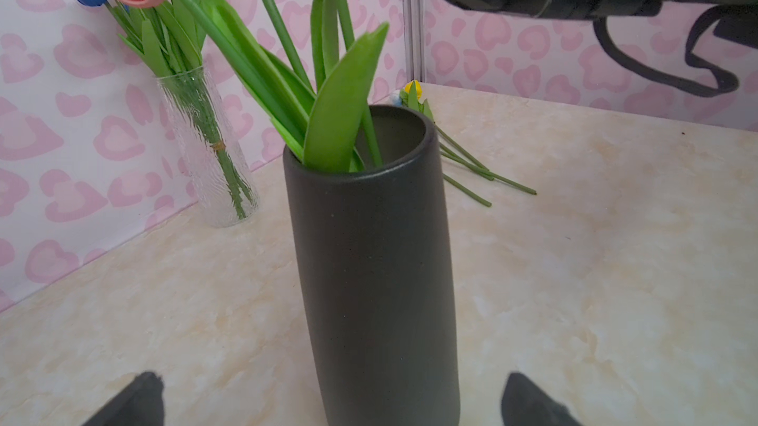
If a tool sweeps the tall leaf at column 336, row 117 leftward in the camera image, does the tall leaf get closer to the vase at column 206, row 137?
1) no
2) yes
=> 2) yes
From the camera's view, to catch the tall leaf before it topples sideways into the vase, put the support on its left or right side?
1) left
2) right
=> 1) left
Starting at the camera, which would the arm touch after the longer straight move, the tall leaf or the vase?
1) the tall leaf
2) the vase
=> 2) the vase
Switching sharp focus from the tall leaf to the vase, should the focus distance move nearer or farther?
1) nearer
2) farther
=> 2) farther
